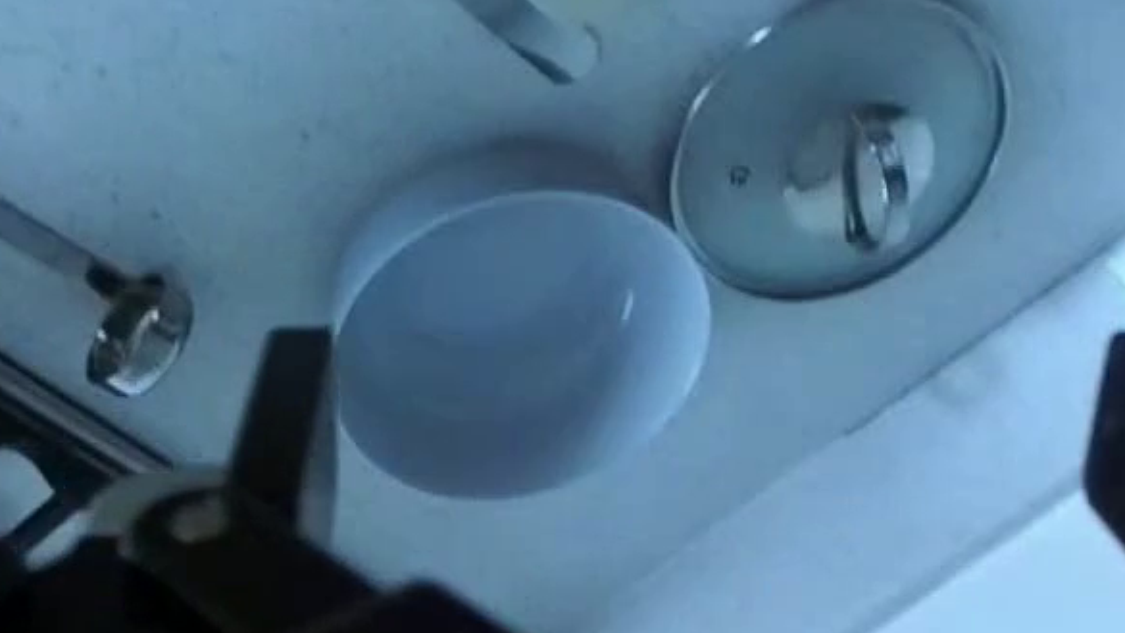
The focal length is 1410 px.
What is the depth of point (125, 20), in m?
0.573
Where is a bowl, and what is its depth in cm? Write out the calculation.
Pixel: (522, 316)
Edge pixels: (337, 322), (710, 322)
Span in the image = 710 - 337 = 373 px
Physical span ≈ 16.9 cm
Depth = focal length × physical span / span in the image = 1410 × 16.9 / 373 = 63.9 cm
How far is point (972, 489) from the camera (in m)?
0.727
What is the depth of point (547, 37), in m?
0.614
